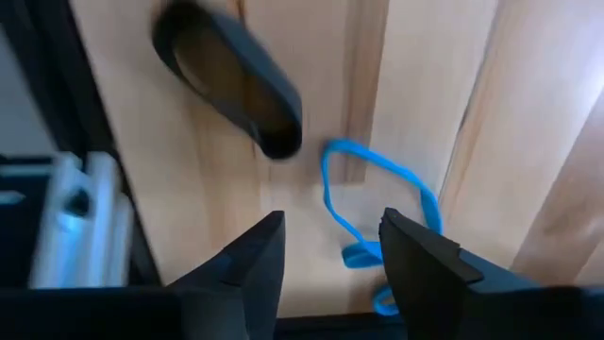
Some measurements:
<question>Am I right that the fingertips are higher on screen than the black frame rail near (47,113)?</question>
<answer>No.</answer>
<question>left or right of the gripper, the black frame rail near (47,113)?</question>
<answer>Looks like left.</answer>
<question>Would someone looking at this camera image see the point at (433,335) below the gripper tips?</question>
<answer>Yes.</answer>
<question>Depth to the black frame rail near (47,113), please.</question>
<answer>The black frame rail near (47,113) sits about 4 inches away.</answer>
